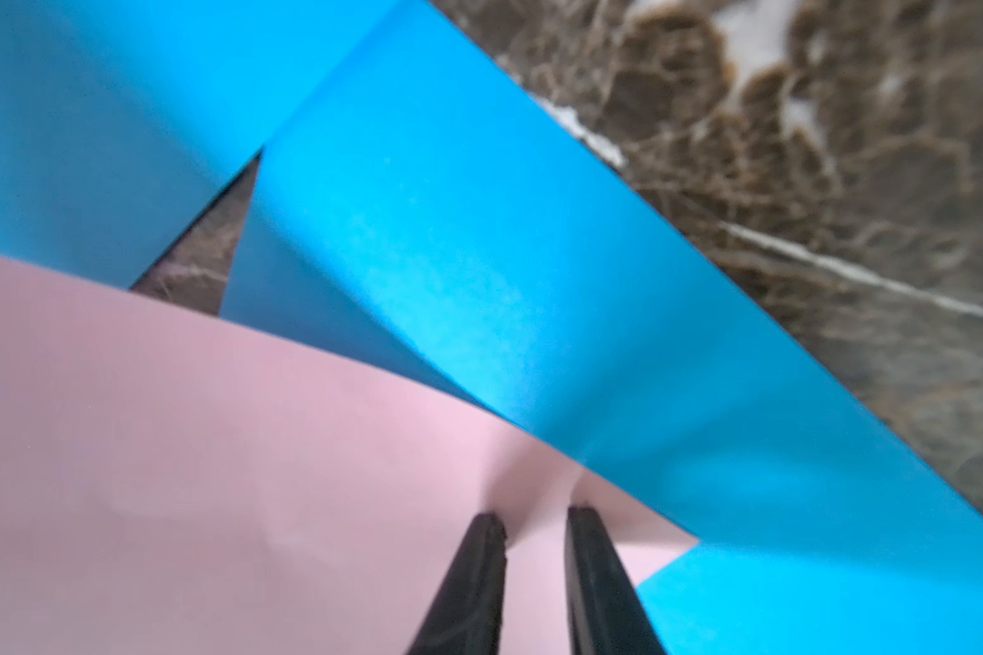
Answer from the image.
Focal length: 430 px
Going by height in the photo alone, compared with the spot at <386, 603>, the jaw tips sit higher.
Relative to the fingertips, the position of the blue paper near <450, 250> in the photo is higher.
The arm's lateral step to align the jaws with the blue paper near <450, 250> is 1.4cm left.
